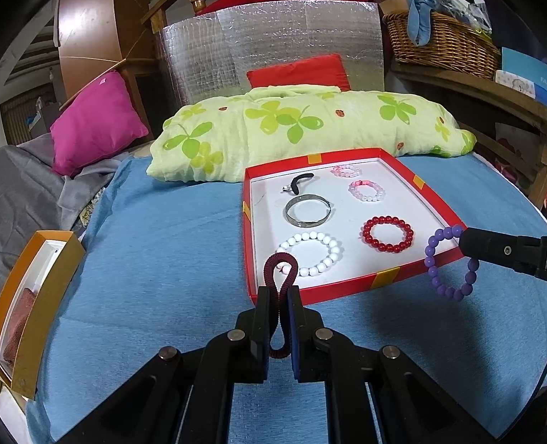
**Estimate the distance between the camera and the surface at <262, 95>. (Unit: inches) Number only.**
26.9

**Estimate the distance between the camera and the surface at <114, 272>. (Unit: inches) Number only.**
10.8

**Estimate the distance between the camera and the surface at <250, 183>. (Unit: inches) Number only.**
15.3

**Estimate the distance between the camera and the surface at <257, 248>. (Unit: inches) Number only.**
10.3

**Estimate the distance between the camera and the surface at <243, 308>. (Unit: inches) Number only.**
8.1

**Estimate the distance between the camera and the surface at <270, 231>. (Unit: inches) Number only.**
11.1

